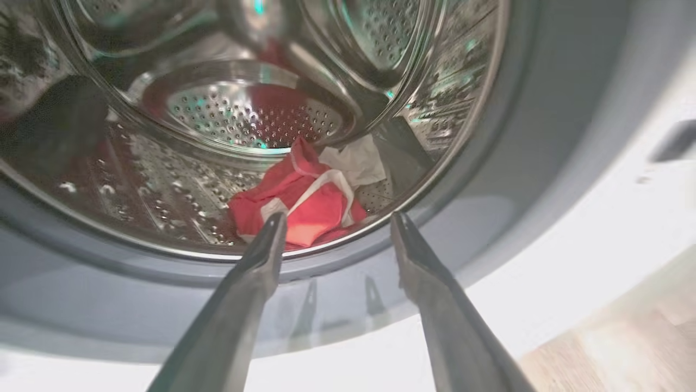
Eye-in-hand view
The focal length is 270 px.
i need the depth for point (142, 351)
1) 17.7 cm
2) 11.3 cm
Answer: 1
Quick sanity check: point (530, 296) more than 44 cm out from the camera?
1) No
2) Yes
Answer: 1
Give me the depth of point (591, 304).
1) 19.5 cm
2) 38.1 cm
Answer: 1
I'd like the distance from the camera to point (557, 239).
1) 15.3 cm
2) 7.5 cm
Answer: 1
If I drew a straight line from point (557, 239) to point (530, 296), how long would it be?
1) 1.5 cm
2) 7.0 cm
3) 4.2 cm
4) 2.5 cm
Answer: 2
